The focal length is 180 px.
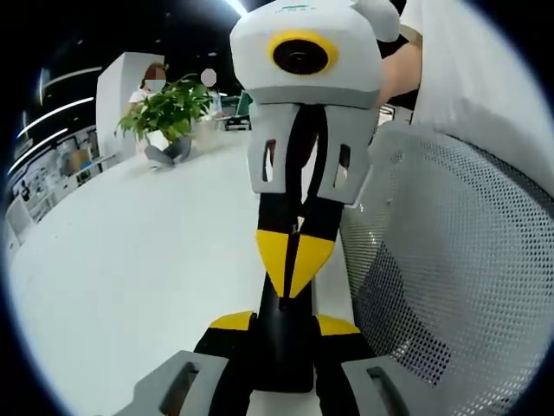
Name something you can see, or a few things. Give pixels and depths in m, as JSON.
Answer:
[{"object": "remote control", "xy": [281, 347], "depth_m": 0.088}]

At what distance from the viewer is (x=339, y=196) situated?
0.339ft

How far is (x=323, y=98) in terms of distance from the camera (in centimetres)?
8.1

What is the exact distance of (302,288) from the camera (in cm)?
12.0

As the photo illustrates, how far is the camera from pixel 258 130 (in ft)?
0.342

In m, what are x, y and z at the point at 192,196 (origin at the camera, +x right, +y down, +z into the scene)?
(-0.169, -0.048, 0.298)

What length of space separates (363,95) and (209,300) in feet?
0.596

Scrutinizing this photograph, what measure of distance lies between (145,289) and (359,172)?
208mm

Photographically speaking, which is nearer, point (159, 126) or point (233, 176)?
point (233, 176)

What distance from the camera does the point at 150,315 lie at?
0.112 m

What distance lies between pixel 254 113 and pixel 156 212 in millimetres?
251

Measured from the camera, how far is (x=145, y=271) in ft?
0.495

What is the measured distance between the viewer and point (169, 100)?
0.407 meters

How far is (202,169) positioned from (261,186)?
0.397 metres

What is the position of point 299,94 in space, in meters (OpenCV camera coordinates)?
(0.007, -0.069, 0.081)

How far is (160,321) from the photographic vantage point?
111 millimetres

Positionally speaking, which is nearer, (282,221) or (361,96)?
(361,96)

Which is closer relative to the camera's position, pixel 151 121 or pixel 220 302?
pixel 220 302
